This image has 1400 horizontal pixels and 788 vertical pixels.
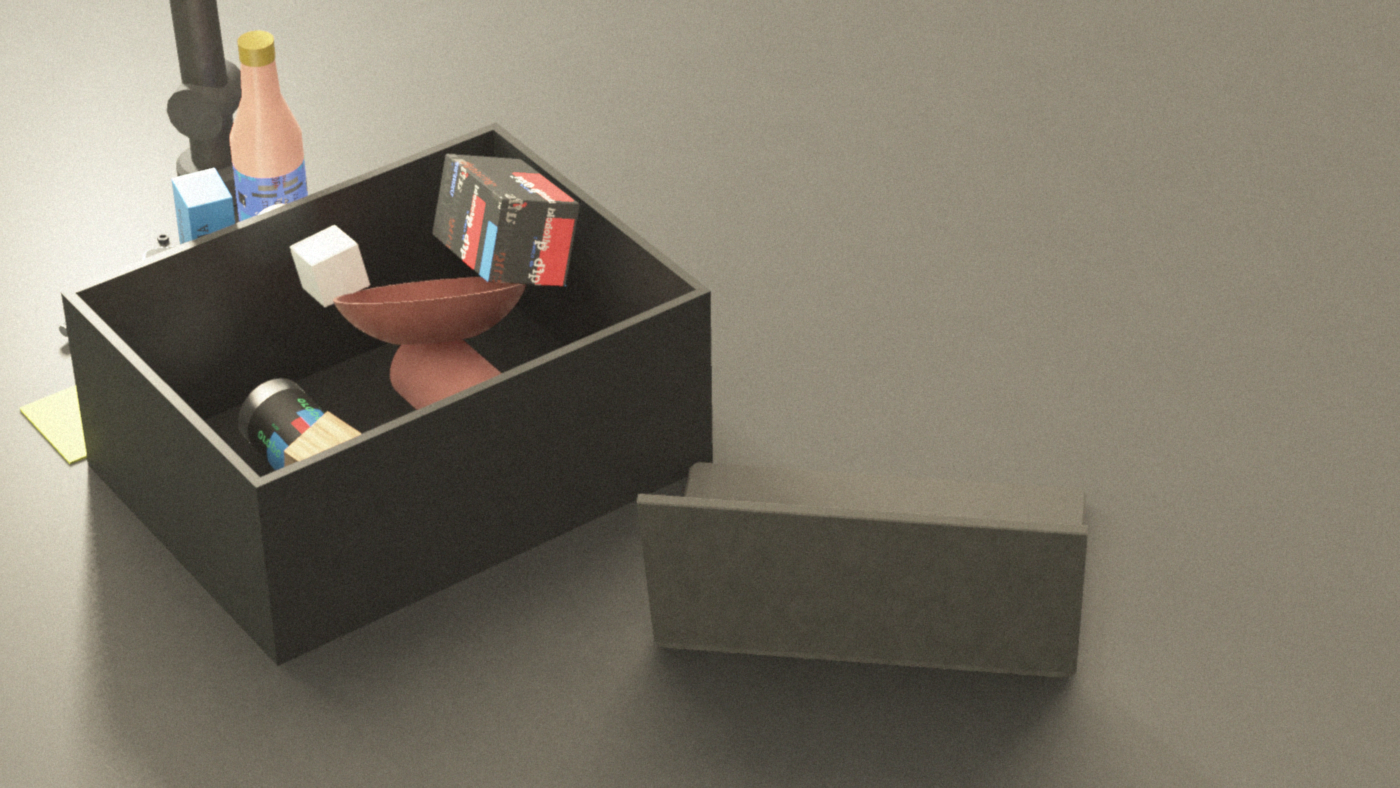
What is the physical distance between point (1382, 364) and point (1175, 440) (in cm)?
20.7

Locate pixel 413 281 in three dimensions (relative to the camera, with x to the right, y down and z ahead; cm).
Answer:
(-23.8, -9.3, 277.3)

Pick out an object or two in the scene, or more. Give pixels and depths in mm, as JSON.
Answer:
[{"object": "bowl", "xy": [429, 313], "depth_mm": 2541}, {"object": "box", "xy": [505, 220], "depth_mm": 2564}]

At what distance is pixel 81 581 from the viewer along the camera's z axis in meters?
2.55

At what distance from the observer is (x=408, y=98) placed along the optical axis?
10.173 feet

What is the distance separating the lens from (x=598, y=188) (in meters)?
2.98

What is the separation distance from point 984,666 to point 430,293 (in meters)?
0.56

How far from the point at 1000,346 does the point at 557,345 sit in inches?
14.54

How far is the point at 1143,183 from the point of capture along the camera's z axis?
9.752ft

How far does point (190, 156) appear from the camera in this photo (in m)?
2.96

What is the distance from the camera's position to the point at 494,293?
8.387 ft

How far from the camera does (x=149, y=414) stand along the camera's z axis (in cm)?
250.2

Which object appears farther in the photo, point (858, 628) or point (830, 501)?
point (830, 501)

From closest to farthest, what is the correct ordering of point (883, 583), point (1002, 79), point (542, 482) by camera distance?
point (883, 583) → point (542, 482) → point (1002, 79)

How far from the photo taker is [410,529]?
97.93 inches

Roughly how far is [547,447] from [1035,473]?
1.307ft

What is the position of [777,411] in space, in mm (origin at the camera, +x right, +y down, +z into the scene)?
(63, 14, 2714)

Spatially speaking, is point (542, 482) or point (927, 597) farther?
point (542, 482)
